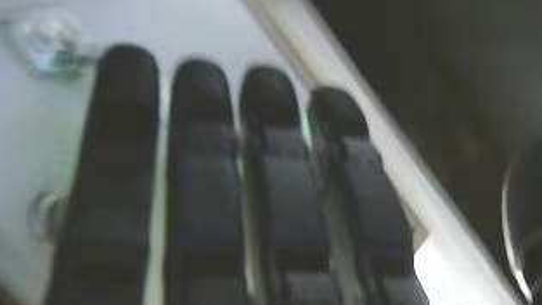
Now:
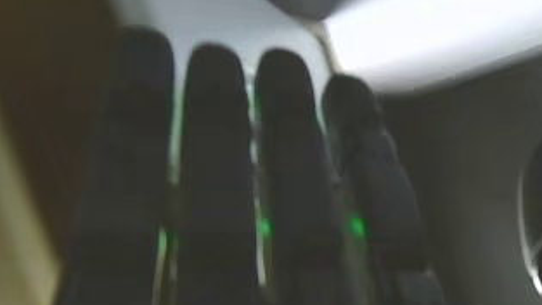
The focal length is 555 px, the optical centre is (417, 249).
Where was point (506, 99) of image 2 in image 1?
out of view
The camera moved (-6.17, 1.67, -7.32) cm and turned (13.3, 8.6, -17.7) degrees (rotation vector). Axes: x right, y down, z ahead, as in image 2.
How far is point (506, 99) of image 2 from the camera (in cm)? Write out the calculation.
Match in image 1: out of view, so can't triangulate
Estimated depth ≈ 92.7 cm
